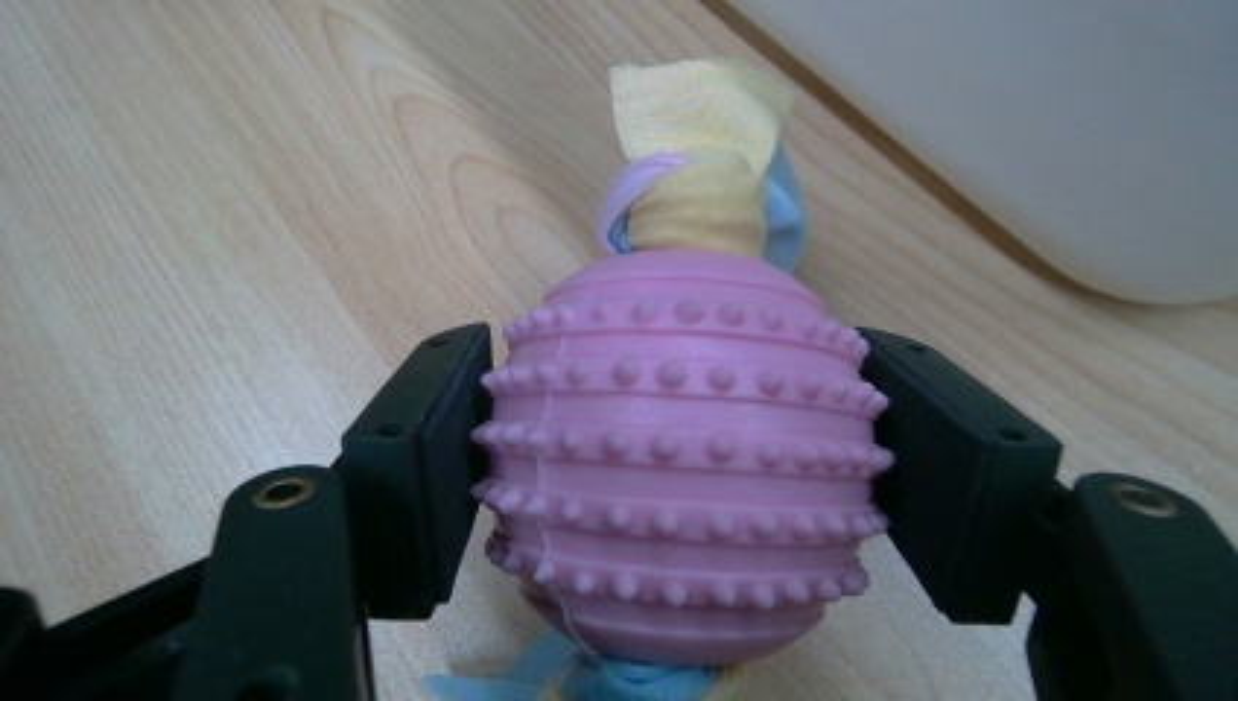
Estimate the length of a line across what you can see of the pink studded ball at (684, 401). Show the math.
True size ≈ 4.7 cm
Edges: (684, 252), (684, 664)
Apparent size = 664 − 252 = 412 px
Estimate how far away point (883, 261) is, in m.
0.158
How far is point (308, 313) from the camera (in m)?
0.157
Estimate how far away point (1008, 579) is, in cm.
7.1
